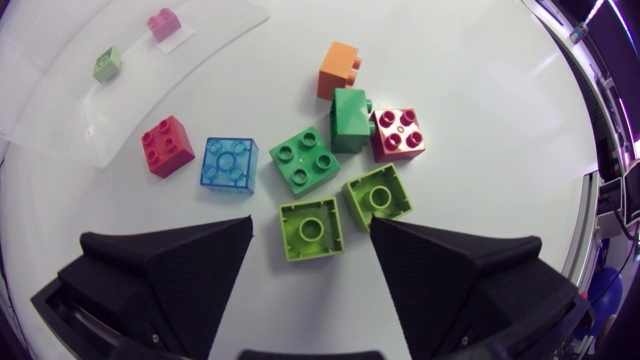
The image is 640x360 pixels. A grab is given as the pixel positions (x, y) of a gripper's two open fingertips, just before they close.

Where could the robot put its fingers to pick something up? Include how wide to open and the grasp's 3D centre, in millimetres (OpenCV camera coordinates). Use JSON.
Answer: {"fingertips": [[144, 167], [198, 129]], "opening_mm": 54, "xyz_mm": [-105, -10, 145]}

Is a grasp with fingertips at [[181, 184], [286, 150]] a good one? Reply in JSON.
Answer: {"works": false, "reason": "blocked"}

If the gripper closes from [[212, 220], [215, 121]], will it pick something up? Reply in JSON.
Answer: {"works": true}

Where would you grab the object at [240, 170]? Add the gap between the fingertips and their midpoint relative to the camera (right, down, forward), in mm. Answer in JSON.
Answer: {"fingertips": [[221, 226], [242, 115]], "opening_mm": 78, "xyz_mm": [-53, 3, 144]}

